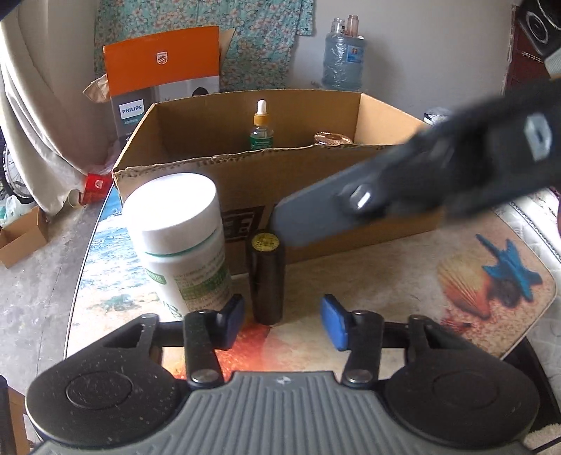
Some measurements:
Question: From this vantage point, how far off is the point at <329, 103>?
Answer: about 364 mm

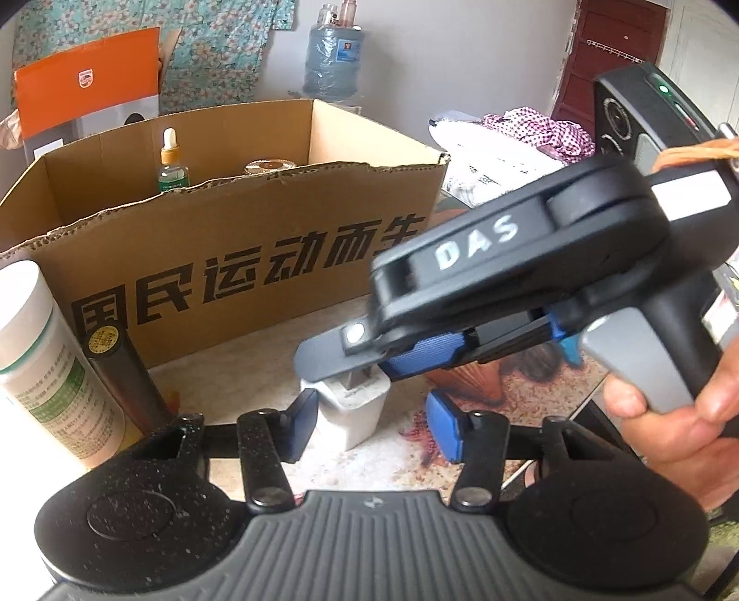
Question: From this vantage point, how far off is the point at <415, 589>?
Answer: about 38 mm

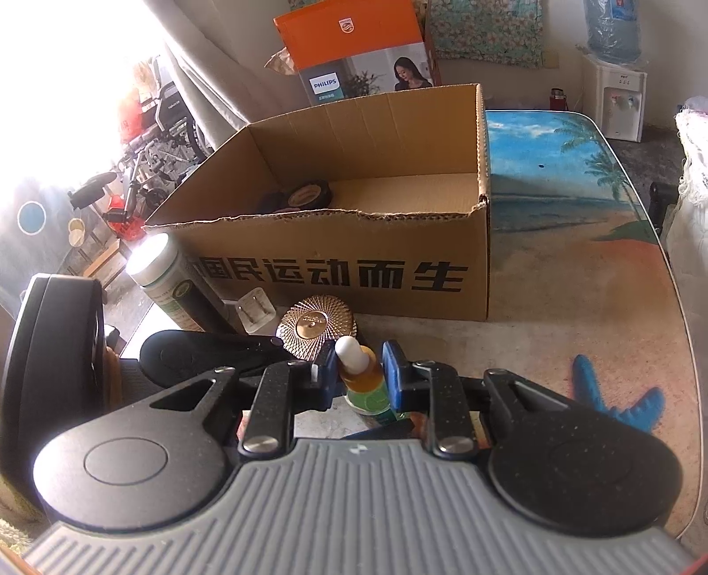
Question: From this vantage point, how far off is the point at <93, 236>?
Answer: about 1783 mm

